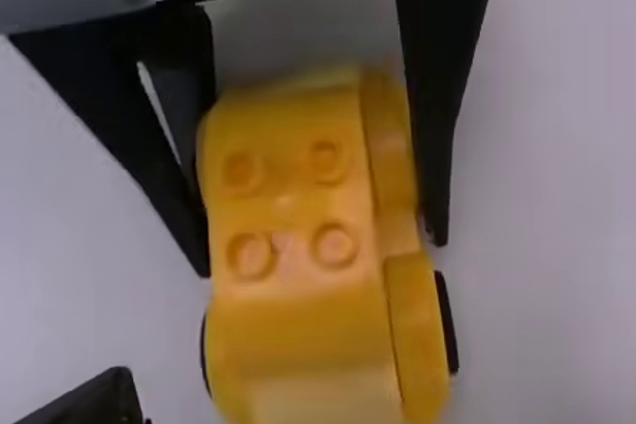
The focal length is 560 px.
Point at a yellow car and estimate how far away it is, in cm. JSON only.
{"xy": [310, 314], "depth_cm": 11.0}
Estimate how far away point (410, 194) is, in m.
0.136
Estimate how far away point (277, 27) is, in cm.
18.7
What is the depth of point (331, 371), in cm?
11.6
